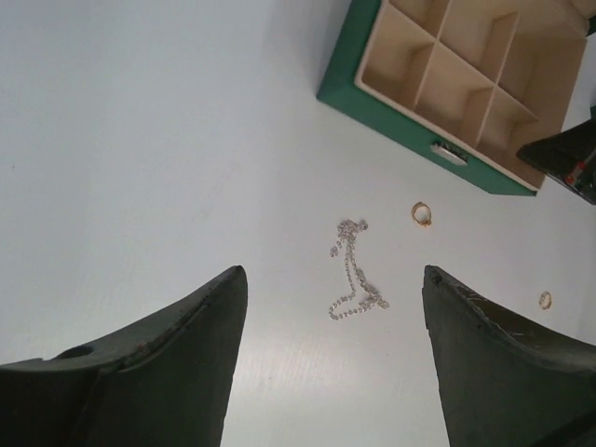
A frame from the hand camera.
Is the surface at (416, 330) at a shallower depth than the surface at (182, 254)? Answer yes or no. No.
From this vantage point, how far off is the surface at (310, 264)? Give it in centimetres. Close to 36.1 centimetres.
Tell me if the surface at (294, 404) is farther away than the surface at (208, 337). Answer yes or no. Yes.
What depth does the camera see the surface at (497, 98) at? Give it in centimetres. About 38.7 centimetres.
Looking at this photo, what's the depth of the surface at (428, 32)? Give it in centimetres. About 35.1 centimetres.
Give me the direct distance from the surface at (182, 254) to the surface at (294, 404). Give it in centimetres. ~17.5 centimetres
